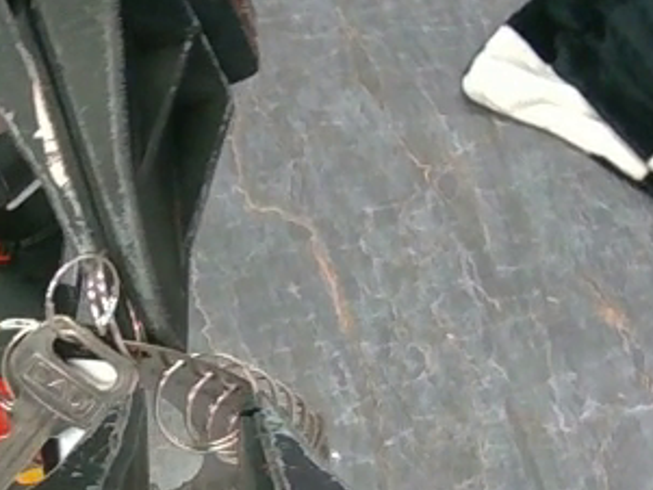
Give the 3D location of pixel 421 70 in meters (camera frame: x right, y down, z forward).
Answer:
(0.065, -0.123, 0.692)

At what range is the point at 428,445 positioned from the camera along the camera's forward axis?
0.55 meters

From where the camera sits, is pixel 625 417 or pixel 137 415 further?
pixel 625 417

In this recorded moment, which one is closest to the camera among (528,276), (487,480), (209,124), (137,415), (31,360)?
(137,415)

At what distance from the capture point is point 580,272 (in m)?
0.62

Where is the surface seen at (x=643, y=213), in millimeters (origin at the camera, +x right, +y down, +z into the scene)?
(206, -19, 653)

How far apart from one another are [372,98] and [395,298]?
0.16 m

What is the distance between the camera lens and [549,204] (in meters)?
0.65

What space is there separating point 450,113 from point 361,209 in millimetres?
104

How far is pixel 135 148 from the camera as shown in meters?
0.20

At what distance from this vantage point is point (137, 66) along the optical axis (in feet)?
0.71

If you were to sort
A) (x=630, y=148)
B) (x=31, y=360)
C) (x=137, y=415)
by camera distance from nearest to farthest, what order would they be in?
1. (x=137, y=415)
2. (x=31, y=360)
3. (x=630, y=148)

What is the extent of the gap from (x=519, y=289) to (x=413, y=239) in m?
0.07

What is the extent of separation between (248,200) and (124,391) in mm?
434

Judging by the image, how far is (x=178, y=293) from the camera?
0.20 m

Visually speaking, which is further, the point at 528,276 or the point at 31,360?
the point at 528,276

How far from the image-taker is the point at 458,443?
1.817 ft

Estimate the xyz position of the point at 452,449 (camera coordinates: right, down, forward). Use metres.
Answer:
(0.071, 0.119, 0.551)

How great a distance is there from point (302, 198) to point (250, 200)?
3.4 cm

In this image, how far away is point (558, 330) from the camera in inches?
23.63

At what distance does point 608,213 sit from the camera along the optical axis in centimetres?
65.0

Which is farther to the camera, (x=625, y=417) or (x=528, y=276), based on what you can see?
(x=528, y=276)

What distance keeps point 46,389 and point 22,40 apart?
0.07 metres
